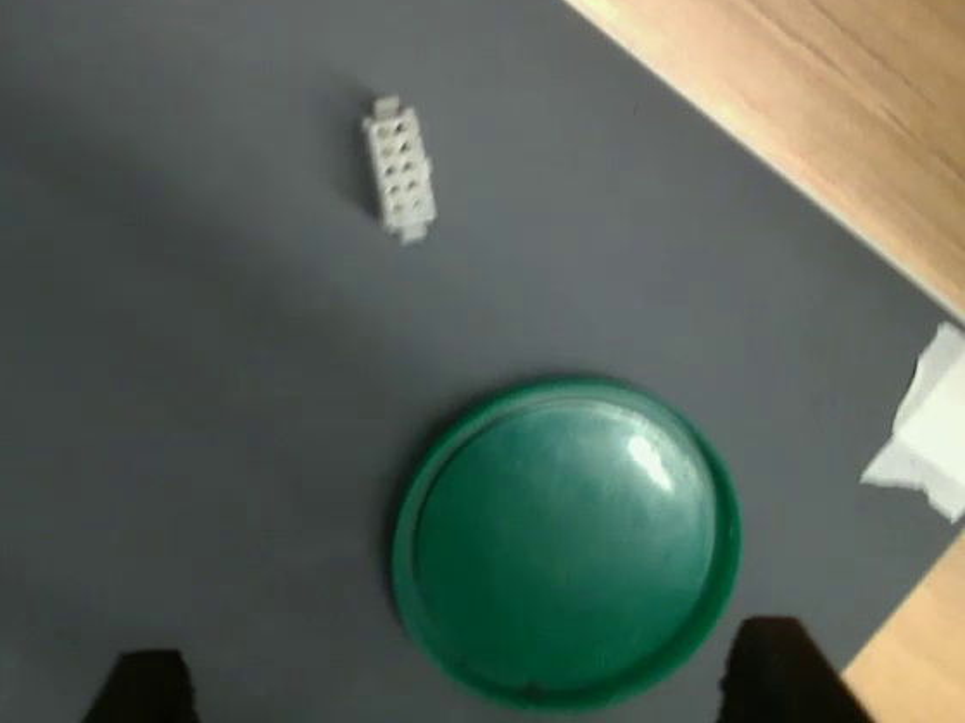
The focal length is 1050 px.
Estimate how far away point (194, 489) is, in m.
0.258
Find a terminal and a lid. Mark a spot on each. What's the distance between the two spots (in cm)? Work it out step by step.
Terminal: pixel (397, 171), depth ≈ 22.6 cm
Lid: pixel (567, 539), depth ≈ 26.6 cm
Offset in the image plane ≈ 9.7 cm
Depth offset = 26.6 - 22.6 = 4.0 cm
Distance = √(offset in the image plane² + depth offset²) = √(9.7² + 4.0²) = 10.5 cm
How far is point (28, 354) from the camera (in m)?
0.247
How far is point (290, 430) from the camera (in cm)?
25.7
